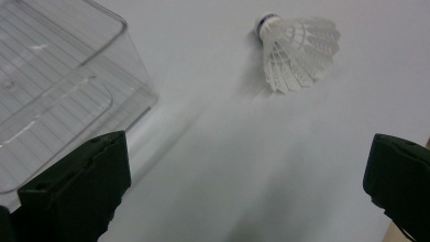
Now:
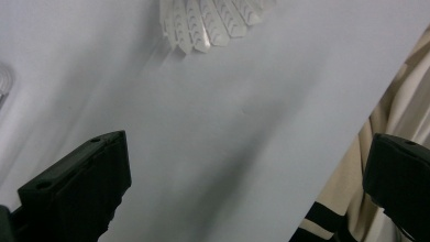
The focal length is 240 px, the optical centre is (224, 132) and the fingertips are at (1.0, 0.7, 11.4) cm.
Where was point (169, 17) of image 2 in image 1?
[265, 65]
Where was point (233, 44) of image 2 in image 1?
[303, 90]
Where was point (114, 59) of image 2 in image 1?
[223, 93]
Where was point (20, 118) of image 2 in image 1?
[152, 123]
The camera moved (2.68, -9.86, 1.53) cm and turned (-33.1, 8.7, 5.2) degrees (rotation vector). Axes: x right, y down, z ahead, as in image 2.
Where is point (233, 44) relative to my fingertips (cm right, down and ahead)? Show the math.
Same point in image 1: (303, 90)
Lens distortion: small
With the camera's turn undone = (303, 90) rotated by (33.1, -8.7, -5.2) degrees = (270, -94)
Parallax in y = -94 - 44 = -138 px
Pixels from centre = -94 - 132 = -226 px
Depth = (focal length * move down - pixels from centre * move ahead) / parallax = (240 * (-9.86) - (-226) * 1.53) / (-138) = (-2366.4 - (-345.78)) / (-138) = -2020.62 / (-138) = 14.6 cm
Right of the camera = (x - centre x) * depth / focal length = (233 - 224) * 14.6 / 240 = 0.5 cm
Down from the camera = (y - centre y) * depth / focal length = (44 - 132) * 14.6 / 240 = -5.4 cm
Offset = (right, down, depth) - fingertips = (0.5, -5.4, 14.6) - (1.0, 0.7, 11.4) = (-0.5, -6.1, 3.2) cm
If I closed now, would that point be between the fingertips? no
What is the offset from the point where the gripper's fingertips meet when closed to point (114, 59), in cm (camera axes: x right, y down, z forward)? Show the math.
Same point in image 1: (223, 93)
Lens distortion: small
With the camera's turn undone = (223, 93) rotated by (33.1, -8.7, -5.2) degrees = (166, -87)
Parallax in y = -87 - 59 = -146 px
Pixels from centre = -87 - 132 = -219 px
Depth = (focal length * move down - pixels from centre * move ahead) / parallax = (240 * (-9.86) - (-219) * 1.53) / (-146) = (-2366.4 - (-335.07)) / (-146) = -2031.33 / (-146) = 13.9 cm
Right of the camera = (x - centre x) * depth / focal length = (114 - 224) * 13.9 / 240 = -6.4 cm
Down from the camera = (y - centre y) * depth / focal length = (59 - 132) * 13.9 / 240 = -4.2 cm
Offset = (right, down, depth) - fingertips = (-6.4, -4.2, 13.9) - (1.0, 0.7, 11.4) = (-7.4, -4.9, 2.5) cm
If I closed now, would that point be between the fingertips? no
